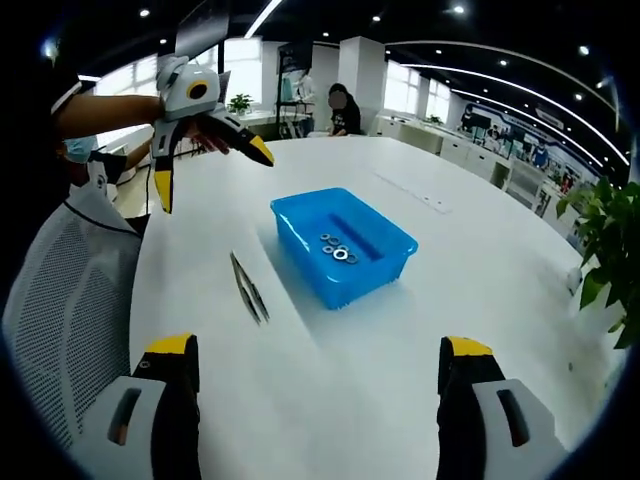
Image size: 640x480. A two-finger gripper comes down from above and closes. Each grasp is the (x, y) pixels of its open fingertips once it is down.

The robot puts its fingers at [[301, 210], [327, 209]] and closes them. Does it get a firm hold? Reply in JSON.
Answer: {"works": false, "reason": "too_narrow"}

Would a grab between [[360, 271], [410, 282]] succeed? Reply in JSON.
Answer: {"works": false, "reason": "off_balance"}

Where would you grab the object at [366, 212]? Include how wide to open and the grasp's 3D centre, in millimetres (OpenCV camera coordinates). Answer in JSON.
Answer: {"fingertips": [[272, 248], [306, 240]], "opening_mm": 45, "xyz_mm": [-41, 0, 262]}

